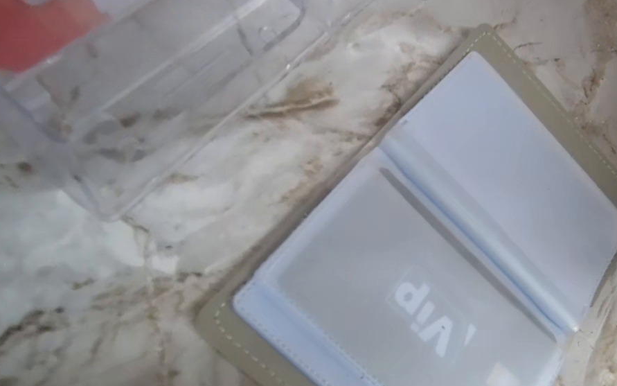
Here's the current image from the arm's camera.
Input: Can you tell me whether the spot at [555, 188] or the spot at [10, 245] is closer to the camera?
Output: spot at [10, 245]
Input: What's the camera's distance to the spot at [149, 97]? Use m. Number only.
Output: 0.163
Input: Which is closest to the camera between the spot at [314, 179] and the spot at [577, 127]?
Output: spot at [314, 179]
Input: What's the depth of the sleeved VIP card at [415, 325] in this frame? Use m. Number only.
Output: 0.146
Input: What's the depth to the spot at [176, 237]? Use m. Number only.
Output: 0.146
